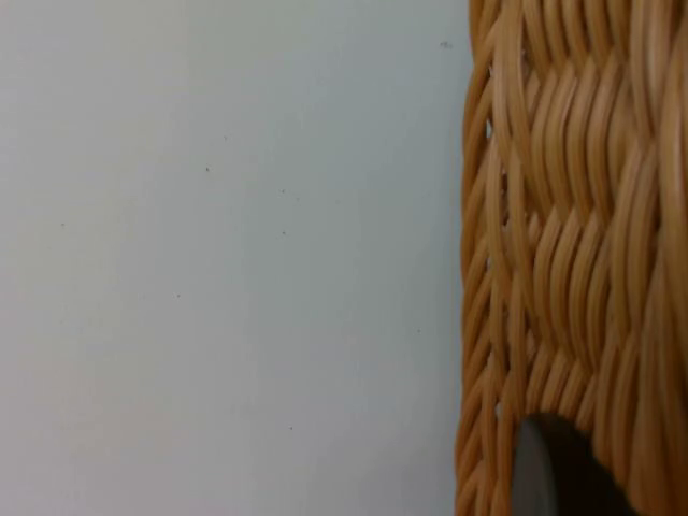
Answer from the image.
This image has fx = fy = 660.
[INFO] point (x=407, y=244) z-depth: 0.28 metres
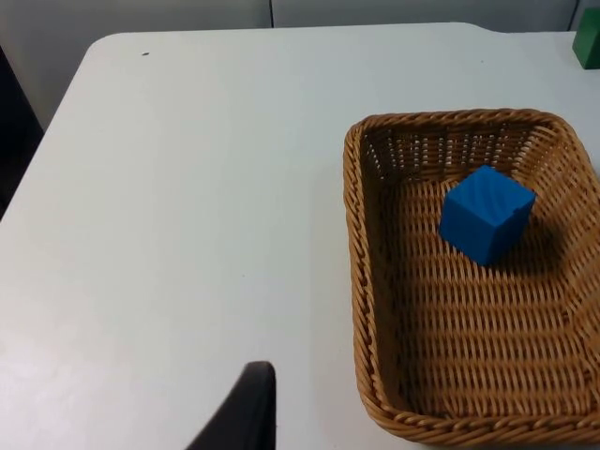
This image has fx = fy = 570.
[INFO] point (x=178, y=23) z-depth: 0.84 metres
